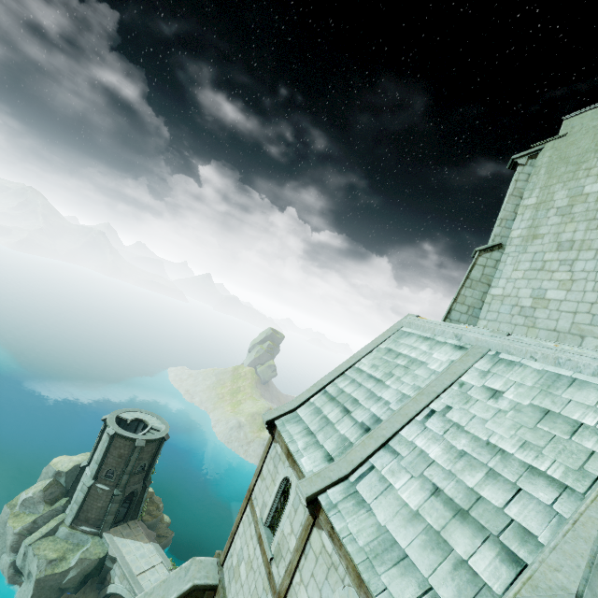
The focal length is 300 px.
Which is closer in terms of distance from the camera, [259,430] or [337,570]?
[337,570]

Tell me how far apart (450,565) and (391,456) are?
2.53m

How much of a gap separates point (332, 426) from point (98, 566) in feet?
117

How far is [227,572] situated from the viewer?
34.9ft

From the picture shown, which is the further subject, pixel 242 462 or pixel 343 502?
pixel 242 462

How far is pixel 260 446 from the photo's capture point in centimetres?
6838

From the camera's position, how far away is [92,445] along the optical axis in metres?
61.8

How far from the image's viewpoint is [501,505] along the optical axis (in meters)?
5.54

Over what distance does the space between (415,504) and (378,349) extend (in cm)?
629

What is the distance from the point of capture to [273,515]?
966 cm

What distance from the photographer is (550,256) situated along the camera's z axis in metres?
10.5

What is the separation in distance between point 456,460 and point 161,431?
120 ft

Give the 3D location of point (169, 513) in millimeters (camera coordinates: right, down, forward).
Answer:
(-22087, 36599, 51031)

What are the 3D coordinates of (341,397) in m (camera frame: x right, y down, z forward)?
(1.51, 3.51, 10.65)

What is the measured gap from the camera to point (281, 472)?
392 inches

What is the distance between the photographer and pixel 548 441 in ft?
19.9

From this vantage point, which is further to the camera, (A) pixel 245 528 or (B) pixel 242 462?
(B) pixel 242 462

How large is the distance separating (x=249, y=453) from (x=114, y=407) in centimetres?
3653

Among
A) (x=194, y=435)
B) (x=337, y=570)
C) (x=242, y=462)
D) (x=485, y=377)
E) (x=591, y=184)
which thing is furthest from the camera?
(x=194, y=435)

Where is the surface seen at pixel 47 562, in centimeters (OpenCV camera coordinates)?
(-2329, 2442, 2766)

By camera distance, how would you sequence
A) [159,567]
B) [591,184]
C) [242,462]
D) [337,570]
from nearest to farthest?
[337,570] < [591,184] < [159,567] < [242,462]

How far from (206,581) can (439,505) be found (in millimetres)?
9291

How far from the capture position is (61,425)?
62.2m
